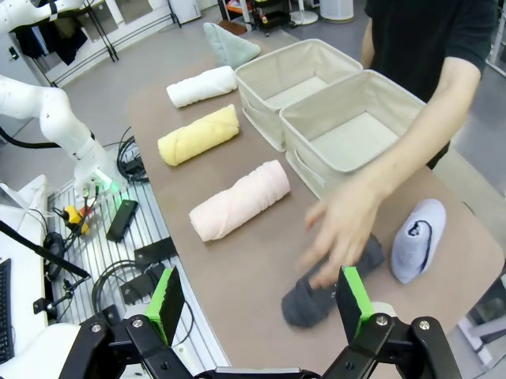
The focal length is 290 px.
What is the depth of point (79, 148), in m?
0.808
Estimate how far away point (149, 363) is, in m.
0.073
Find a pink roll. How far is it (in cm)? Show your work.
Pixel: (224, 212)
Opposite edges: (196, 230), (285, 173)
Apparent size = sqrt((285 - 196)**2 + (230 - 173)**2) = 106 px
Physical size ~ 21.4 cm
Distance = focal length * physical size / apparent size = 290 * 21.4 / 106 = 58.5 cm
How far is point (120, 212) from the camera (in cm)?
87.4
